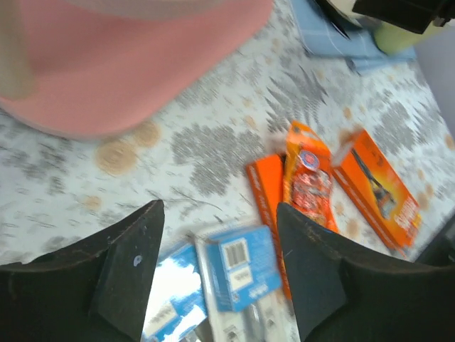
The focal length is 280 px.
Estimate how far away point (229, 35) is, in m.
0.351
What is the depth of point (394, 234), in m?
0.433
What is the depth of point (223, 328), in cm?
27.1
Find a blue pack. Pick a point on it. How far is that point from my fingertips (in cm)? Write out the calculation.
Where the fingertips would meet: pixel (219, 207), depth ≈ 14.9 cm
Blue pack: pixel (240, 254), depth ≈ 28.2 cm
Ahead = object depth - fingertip depth = 28.2 - 14.9 = 13.3 cm
Right of the fingertips ≈ 2.0 cm
Down from the fingertips ≈ 6.4 cm
Total distance = √(ahead² + right² + down²) = √(13.3² + 2.0² + 6.4²) = 14.9 cm
